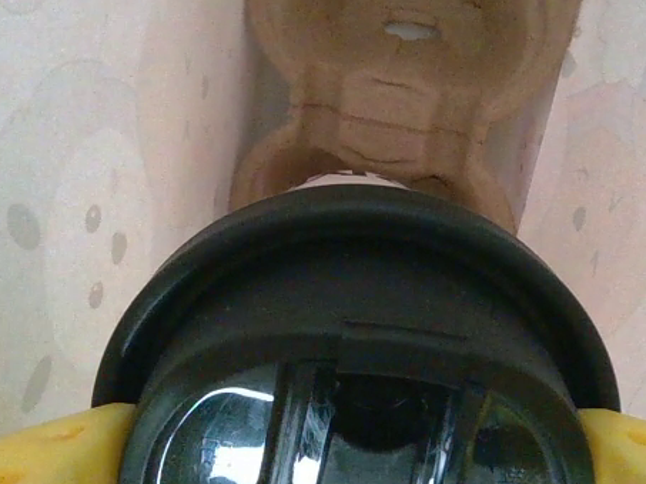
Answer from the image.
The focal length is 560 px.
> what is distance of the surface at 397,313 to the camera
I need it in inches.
2.8 in
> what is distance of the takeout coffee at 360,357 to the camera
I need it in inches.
2.7 in
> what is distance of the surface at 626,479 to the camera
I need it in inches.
2.8 in
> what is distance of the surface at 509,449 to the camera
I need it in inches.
2.9 in
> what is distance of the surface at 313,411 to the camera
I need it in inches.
3.0 in
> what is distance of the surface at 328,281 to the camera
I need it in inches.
3.0 in
